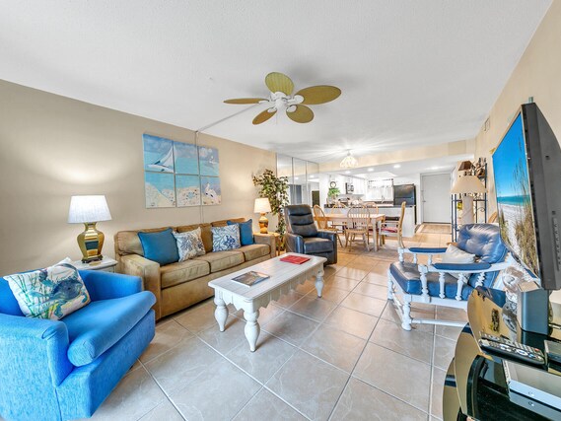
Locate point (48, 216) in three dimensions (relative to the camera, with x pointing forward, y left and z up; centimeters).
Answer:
(210, 237, -6)

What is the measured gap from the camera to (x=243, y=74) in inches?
78.2

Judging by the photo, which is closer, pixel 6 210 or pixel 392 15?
pixel 392 15

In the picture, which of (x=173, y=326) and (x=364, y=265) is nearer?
(x=173, y=326)

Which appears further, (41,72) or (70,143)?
(70,143)

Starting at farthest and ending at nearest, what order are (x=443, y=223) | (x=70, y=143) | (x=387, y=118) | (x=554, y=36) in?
(x=443, y=223) → (x=387, y=118) → (x=70, y=143) → (x=554, y=36)

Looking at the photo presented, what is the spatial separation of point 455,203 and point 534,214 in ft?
15.4

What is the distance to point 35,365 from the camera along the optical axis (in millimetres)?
1045

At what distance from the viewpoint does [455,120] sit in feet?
11.6

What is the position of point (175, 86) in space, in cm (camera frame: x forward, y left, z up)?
(214, 106, 125)

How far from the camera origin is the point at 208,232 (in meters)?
3.22

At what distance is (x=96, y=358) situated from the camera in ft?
3.79

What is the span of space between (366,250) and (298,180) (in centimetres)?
254

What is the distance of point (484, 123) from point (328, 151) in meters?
2.61

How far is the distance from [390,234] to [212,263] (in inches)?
150

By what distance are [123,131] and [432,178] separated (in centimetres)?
962

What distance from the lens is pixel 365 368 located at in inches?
60.4

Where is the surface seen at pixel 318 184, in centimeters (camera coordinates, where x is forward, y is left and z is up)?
(749, -126, 87)

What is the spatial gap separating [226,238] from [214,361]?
183cm

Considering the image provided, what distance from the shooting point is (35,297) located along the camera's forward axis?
1300 mm

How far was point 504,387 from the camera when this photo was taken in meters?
0.63

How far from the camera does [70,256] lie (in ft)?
7.25

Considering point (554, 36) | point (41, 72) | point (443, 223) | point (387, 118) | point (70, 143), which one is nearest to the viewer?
point (554, 36)
